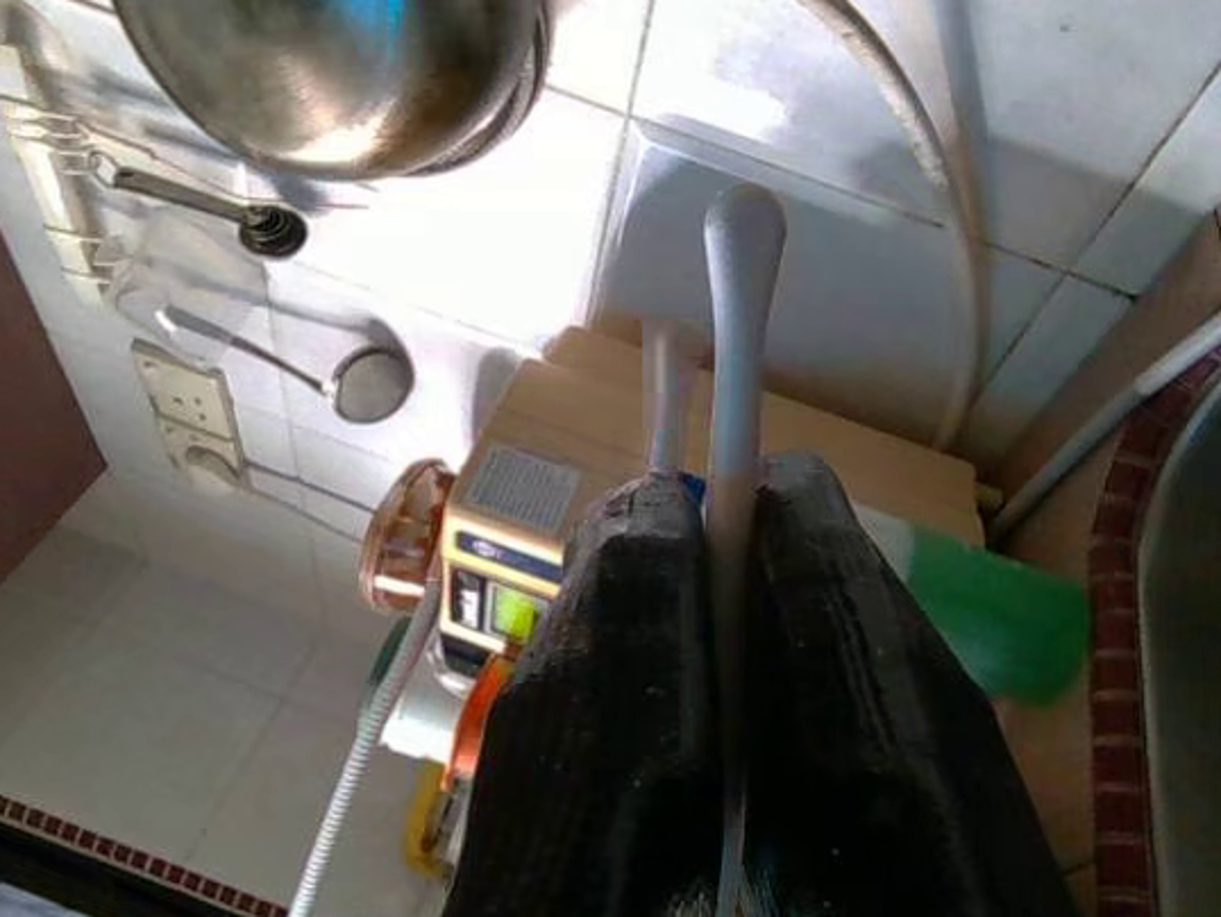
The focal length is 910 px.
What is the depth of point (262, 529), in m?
0.935
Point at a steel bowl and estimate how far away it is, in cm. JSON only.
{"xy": [321, 57], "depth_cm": 35.9}
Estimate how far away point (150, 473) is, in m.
0.929
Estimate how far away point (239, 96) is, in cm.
37.6
